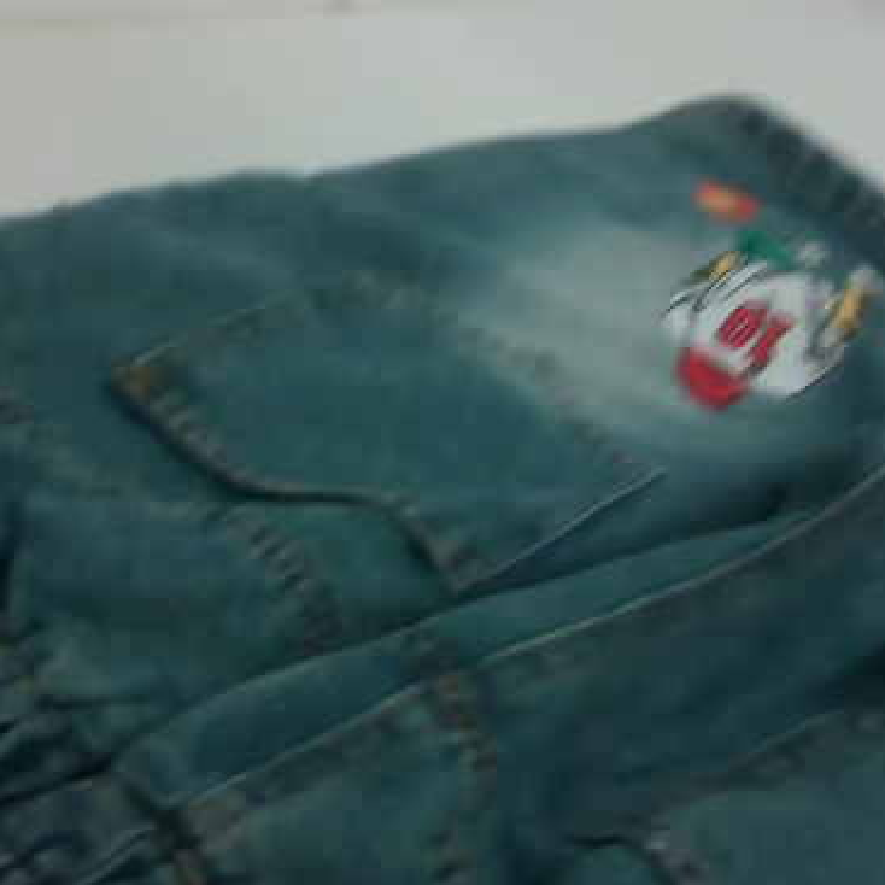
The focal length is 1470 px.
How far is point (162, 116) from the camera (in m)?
0.496
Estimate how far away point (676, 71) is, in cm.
67.6
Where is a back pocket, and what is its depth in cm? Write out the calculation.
Location: (348, 391)
Edges: (200, 329), (588, 519)
Size in the image = √((588 − 200)² + (519 − 329)²) = 432 px
True size ≈ 11.5 cm
Distance = focal length × true size / size in the image = 1470 × 11.5 / 432 = 39.1 cm
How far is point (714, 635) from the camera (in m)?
0.357
